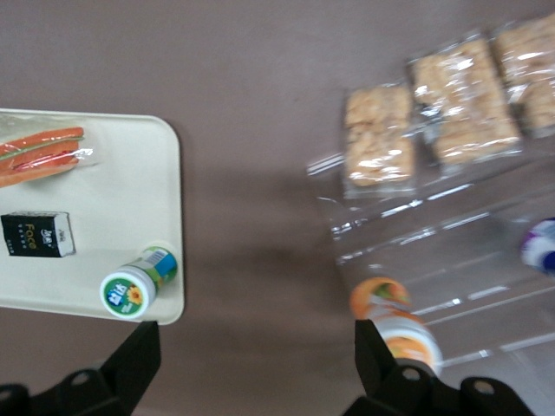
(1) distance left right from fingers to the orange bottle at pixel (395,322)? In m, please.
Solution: That's 0.090 m right.
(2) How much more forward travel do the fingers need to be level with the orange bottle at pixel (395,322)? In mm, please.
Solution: Approx. 77 mm.
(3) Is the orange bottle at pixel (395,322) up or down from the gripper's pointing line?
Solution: The gripper should go down.
